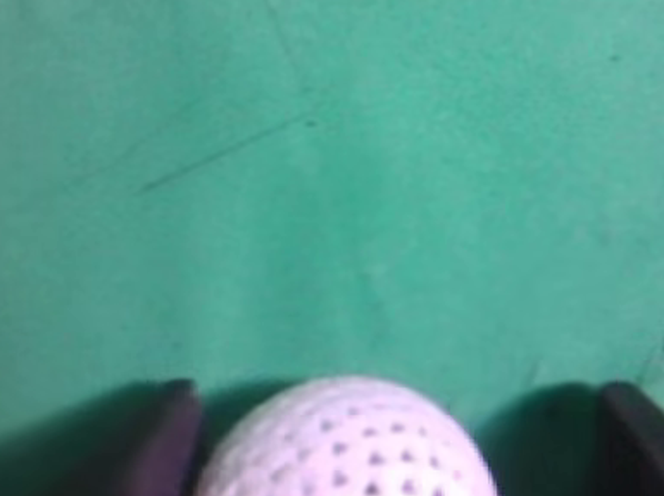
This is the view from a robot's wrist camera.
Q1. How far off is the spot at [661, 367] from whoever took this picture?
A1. 12.8 centimeters

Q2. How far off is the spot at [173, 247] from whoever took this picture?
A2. 13.8 centimeters

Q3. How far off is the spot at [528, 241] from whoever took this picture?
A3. 13.0 centimeters

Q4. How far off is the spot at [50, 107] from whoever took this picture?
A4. 14.1 centimeters

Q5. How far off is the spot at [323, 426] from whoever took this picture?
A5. 11.0 centimeters

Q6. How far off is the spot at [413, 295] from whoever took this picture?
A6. 13.3 centimeters

